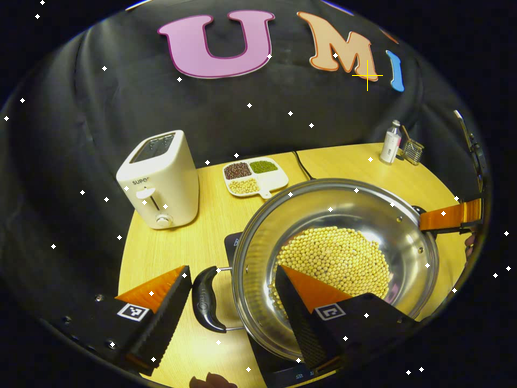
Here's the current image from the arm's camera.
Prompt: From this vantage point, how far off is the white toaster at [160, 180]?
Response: 23.6 cm

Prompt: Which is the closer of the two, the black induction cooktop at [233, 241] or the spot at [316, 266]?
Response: the spot at [316, 266]

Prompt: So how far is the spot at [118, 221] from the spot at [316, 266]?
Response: 58.2 cm

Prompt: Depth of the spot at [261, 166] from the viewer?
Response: 46.5 cm

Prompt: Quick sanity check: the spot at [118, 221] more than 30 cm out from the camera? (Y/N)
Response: Y

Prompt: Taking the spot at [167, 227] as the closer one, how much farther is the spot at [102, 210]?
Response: 5.2 cm

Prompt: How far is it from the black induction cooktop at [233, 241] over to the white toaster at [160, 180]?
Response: 15.6 cm

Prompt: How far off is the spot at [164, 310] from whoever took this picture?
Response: 6.5 cm

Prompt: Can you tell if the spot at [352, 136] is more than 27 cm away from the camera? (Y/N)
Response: Y

